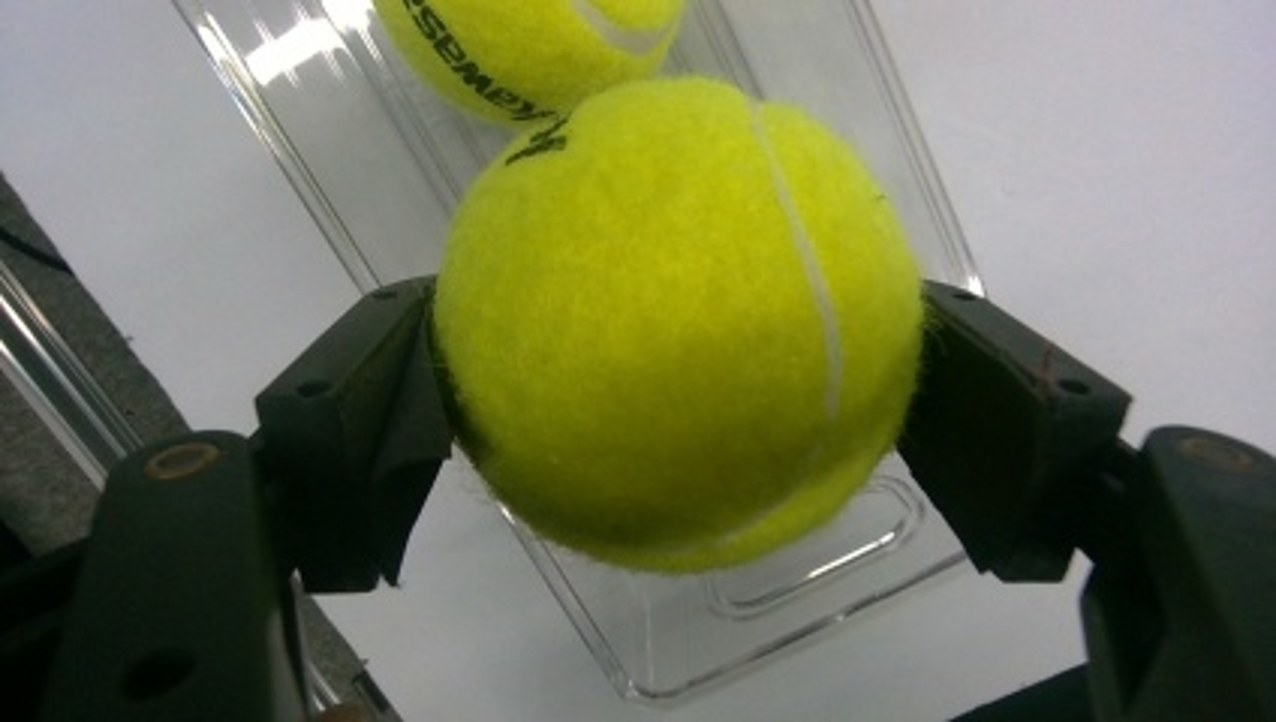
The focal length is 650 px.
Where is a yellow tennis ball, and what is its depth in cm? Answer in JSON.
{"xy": [516, 58], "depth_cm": 11.8}
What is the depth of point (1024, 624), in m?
0.22
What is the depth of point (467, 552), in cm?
20.9
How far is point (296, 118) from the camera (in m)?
0.18
